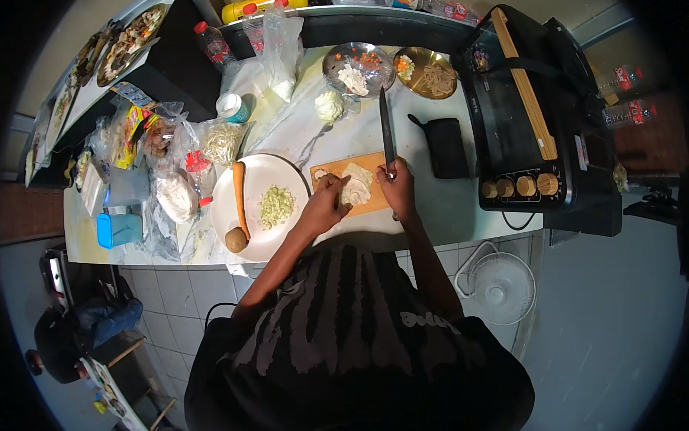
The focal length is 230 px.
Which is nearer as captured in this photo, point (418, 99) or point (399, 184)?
point (399, 184)

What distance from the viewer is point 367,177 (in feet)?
1.762

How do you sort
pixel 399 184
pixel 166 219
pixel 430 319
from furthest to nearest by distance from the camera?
pixel 166 219
pixel 399 184
pixel 430 319

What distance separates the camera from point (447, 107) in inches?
22.16

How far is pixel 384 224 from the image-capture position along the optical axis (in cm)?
55.4

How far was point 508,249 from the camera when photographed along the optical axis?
1.502 meters

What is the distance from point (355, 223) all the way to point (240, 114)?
39.1 cm

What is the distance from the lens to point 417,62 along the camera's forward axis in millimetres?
540

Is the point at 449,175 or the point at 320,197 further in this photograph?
the point at 449,175

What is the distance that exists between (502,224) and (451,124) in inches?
13.04

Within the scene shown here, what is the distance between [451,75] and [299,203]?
22.61 inches

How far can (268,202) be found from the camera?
1.719ft

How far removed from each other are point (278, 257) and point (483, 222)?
0.545 meters

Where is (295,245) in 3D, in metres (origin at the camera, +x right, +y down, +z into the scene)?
(-0.094, 0.056, 0.428)

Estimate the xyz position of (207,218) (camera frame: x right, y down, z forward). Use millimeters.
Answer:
(-366, 4, 532)

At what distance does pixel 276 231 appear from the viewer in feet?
1.760

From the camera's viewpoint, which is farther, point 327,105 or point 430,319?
point 327,105

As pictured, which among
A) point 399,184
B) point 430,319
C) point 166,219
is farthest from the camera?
point 166,219

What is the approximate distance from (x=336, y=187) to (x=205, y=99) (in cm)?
48.4

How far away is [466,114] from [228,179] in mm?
679

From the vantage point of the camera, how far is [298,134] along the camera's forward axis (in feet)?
1.766

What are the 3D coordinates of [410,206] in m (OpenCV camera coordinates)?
(0.132, -0.018, 0.447)

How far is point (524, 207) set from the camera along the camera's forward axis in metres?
0.553
